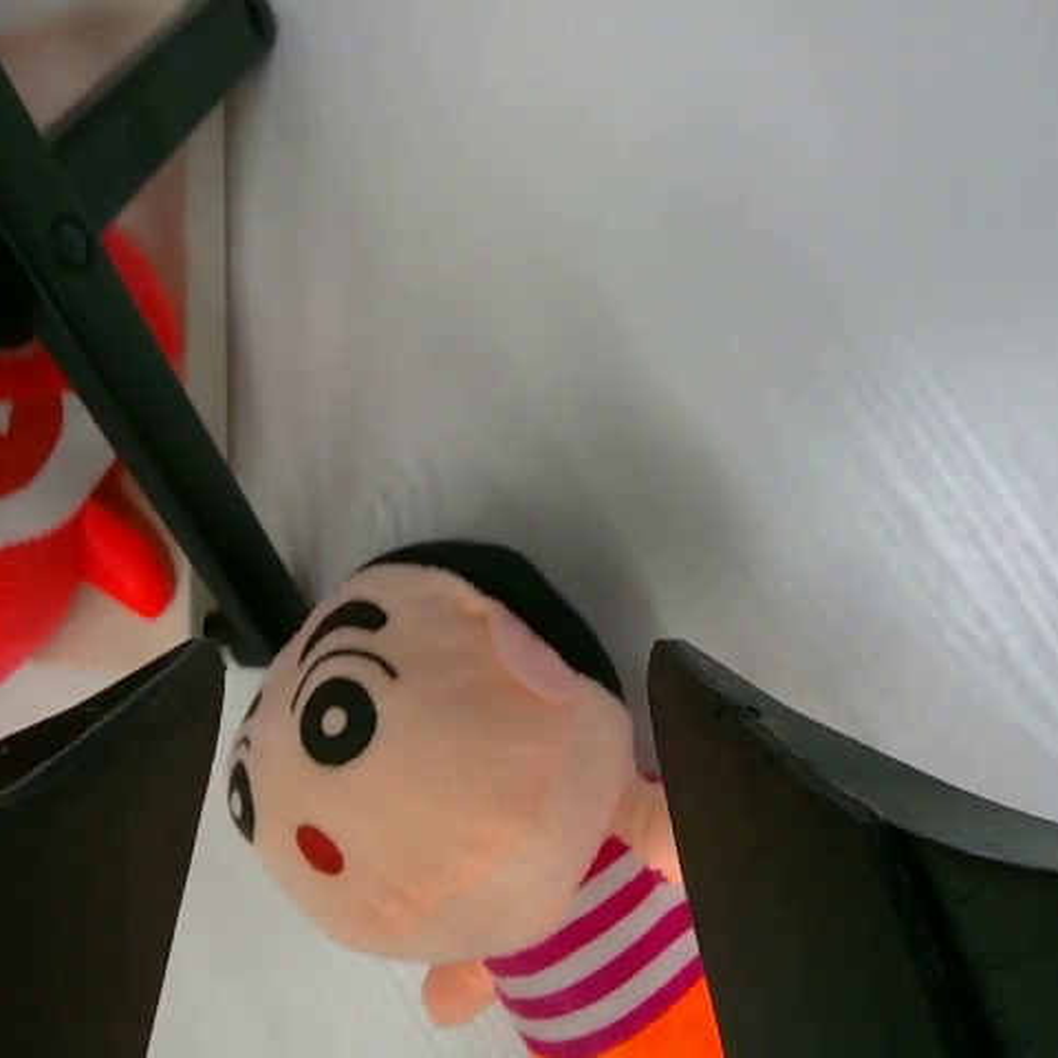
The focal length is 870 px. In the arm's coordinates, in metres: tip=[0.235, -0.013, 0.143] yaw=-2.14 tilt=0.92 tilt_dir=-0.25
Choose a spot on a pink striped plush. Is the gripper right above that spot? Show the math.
Pink striped plush: pixel (605, 975)
Where the gripper would land: (601, 592)
Gap right in the image ≈ 0.016 m
Gap up in the image ≈ -0.087 m
Image right, in the arm's axes = (cos(yaw), sin(yaw)) = (cos(-2.14), sin(-2.14)) = (-0.539, -0.842)
Image up, in the arm's axes = (-sin(yaw), cos(yaw)) = (0.842, -0.539)
Move = gap right · image right + gap up · image up = 0.016 · (-0.539, -0.842) + (-0.087) · (0.842, -0.539) = (-0.082, 0.033) m
Target = tip + move = (0.235, -0.013) + (-0.082, 0.033) = (0.153, 0.020) m
Length of the move = √((-0.082)² + 0.033²) = 0.088 m
Lined up (within 0.02 m)? 0.088 ≥ 0.02, so no
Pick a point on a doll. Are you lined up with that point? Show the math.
Doll: pixel (439, 792)
Where the gripper would land: (601, 592)
Gap right in the image ≈ -0.016 m
Gap up in the image ≈ -0.038 m
Image right, in the arm's axes = (cos(yaw), sin(yaw)) = (cos(-2.14), sin(-2.14)) = (-0.539, -0.842)
Image up, in the arm's axes = (-sin(yaw), cos(yaw)) = (0.842, -0.539)
Move = gap right · image right + gap up · image up = -0.016 · (-0.539, -0.842) + (-0.038) · (0.842, -0.539) = (-0.023, 0.034) m
Target = tip + move = (0.235, -0.013) + (-0.023, 0.034) = (0.212, 0.021) m
Length of the move = √((-0.023)² + 0.034²) = 0.041 m
Lined up (within 0.02 m)? 0.041 ≥ 0.02, so no
